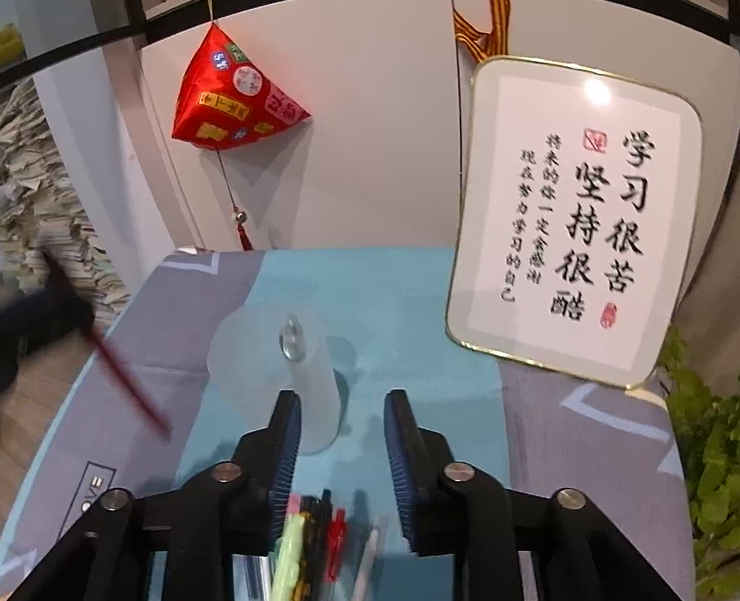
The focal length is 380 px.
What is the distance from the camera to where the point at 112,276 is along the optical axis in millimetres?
907

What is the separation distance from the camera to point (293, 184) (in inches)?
24.40

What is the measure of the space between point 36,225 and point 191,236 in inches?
28.22

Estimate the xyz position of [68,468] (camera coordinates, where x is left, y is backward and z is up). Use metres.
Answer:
(0.277, -0.240, -0.158)

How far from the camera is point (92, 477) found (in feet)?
0.775

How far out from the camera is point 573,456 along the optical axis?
0.757ft

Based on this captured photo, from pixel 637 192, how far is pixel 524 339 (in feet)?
0.490

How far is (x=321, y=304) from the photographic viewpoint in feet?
1.230

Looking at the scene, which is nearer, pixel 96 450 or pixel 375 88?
pixel 96 450

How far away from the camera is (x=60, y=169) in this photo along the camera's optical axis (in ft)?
2.157

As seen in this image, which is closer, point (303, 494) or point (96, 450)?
point (303, 494)

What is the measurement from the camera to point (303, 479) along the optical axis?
24.4 cm

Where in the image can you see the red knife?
[126,381]

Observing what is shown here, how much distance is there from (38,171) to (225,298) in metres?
0.859

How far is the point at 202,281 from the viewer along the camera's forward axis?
0.427 meters

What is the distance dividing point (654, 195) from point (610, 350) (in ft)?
0.414

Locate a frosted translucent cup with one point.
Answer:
(281, 375)

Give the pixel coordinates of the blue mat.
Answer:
(408,302)

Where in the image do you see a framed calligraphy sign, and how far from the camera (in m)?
(573, 222), 0.249 m

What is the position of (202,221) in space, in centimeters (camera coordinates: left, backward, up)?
(33.9, -70.1, 16.2)

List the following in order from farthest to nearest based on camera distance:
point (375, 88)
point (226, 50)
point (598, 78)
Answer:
1. point (375, 88)
2. point (226, 50)
3. point (598, 78)

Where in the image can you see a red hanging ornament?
(238,99)
